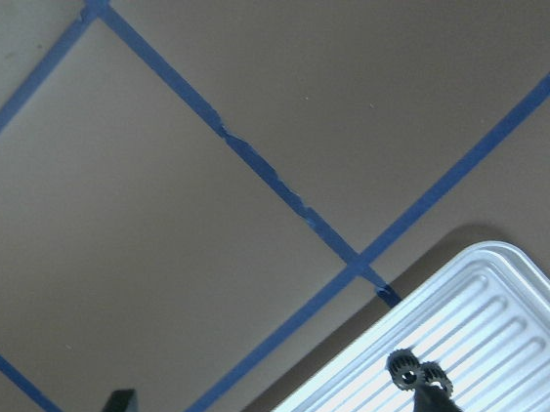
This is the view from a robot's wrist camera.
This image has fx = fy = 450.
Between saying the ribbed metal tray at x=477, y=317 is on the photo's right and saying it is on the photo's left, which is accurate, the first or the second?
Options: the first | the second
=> the first
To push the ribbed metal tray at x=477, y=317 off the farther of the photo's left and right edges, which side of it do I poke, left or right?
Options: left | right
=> right
